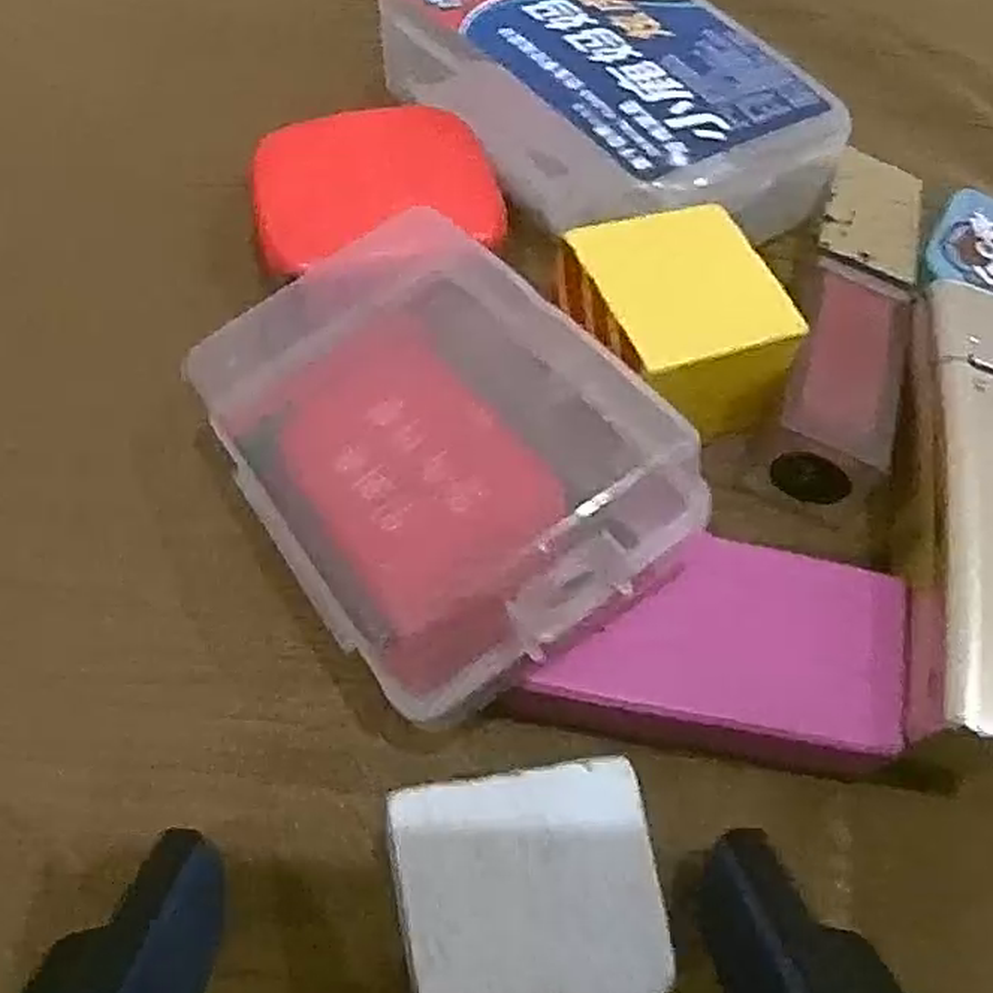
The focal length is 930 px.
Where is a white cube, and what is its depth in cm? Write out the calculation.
Location: (527, 877)
Endpoints: (400, 921), (657, 876)
Size in pixels = sqrt((657 - 400)**2 + (921 - 876)**2) = 261 px
Actual size ~ 2.8 cm
Depth = focal length * actual size / size in pixels = 930 * 2.8 / 261 = 10.0 cm
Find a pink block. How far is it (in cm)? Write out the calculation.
Location: (758, 654)
Endpoints: (697, 747), (735, 543)
Size in pixels = sqrt((735 - 697)**2 + (747 - 543)**2) = 208 px
Actual size ~ 2.9 cm
Depth = focal length * actual size / size in pixels = 930 * 2.9 / 208 = 13.0 cm
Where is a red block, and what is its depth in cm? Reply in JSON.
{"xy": [326, 181], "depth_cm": 14.7}
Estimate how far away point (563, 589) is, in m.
0.112
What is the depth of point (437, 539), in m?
0.115
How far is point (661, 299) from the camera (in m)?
0.128
